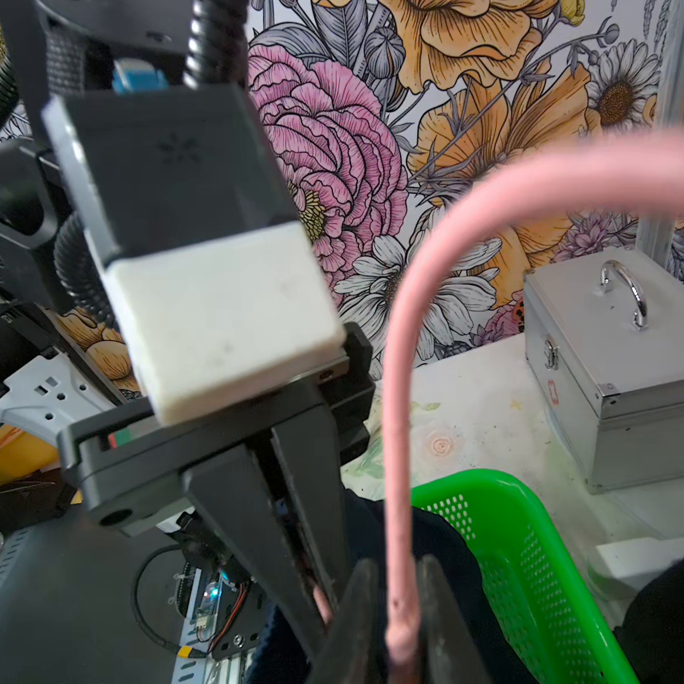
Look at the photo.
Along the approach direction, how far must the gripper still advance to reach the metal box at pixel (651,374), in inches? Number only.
10.5

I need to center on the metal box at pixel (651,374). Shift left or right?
right

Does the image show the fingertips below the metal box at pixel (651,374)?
yes

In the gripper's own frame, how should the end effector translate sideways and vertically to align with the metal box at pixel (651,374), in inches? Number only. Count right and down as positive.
9.7, 3.6

